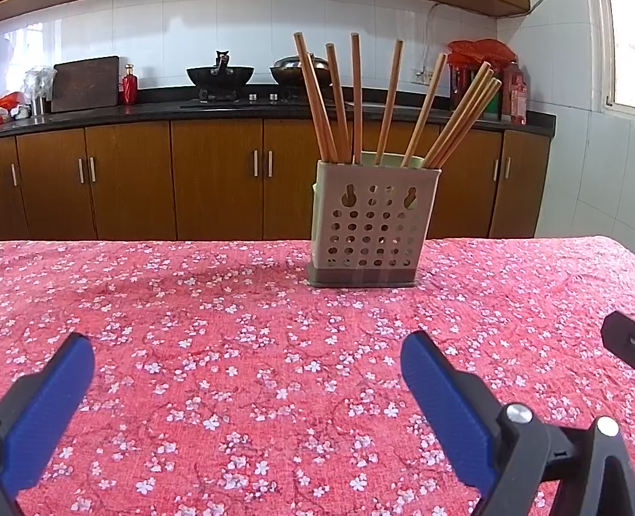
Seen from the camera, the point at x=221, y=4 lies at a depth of 64.3 in.
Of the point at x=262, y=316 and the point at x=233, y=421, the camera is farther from the point at x=262, y=316.
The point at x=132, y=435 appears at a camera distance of 8.3 in.
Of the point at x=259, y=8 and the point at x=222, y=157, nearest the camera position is the point at x=222, y=157.
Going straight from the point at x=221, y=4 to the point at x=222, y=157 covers 38.7 in.
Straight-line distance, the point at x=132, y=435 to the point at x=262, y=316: 7.1 in.
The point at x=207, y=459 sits 8.1 in from the camera.
